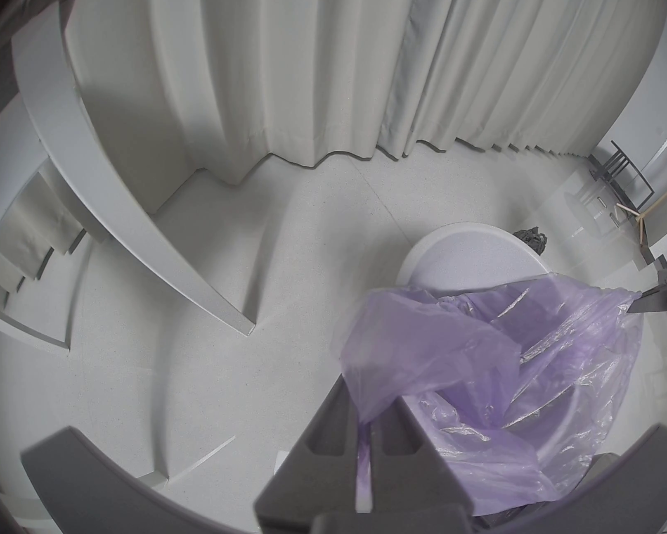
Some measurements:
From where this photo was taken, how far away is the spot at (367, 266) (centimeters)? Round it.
Approximately 44 cm.

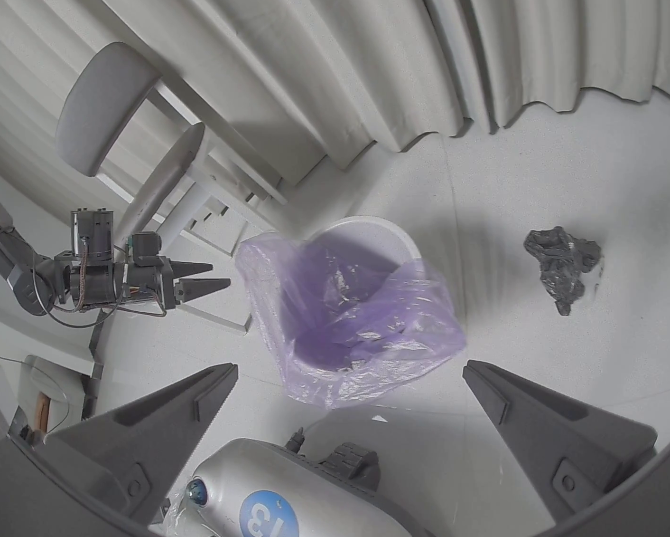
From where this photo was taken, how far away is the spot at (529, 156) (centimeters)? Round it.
Approximately 46 cm.

